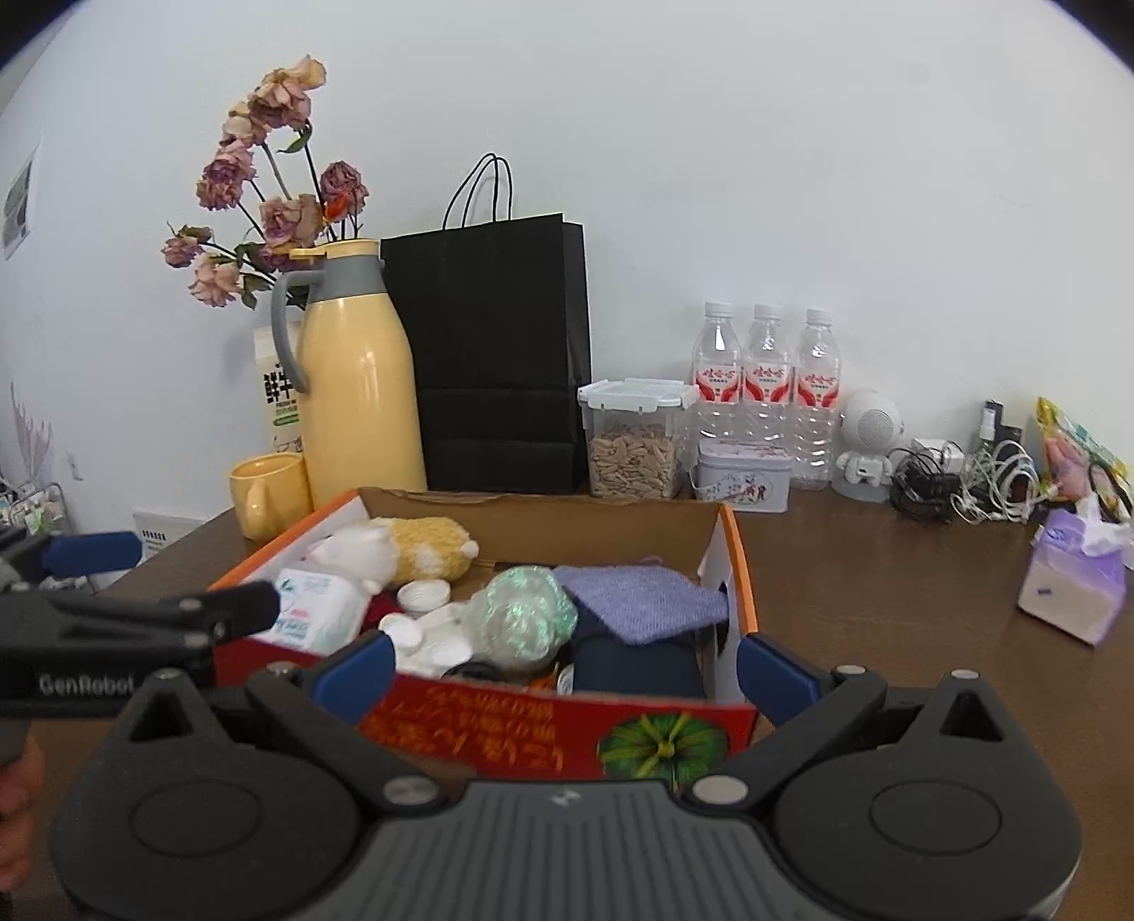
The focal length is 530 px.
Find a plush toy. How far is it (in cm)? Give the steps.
Position in the image: (434, 548)
Endpoints: (424, 518), (426, 579)
Span in pixels = sqrt((426 - 424)^2 + (579 - 518)^2) = 61 px
Real span: about 4.8 cm
Depth = focal length * real span / span in pixels = 530 * 4.8 / 61 = 41.7 cm
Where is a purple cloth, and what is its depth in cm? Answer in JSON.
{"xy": [647, 602], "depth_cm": 30.3}
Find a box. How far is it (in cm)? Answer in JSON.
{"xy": [529, 733], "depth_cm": 22.3}
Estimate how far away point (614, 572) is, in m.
0.36
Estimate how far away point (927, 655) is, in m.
0.31
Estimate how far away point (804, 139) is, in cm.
49.4
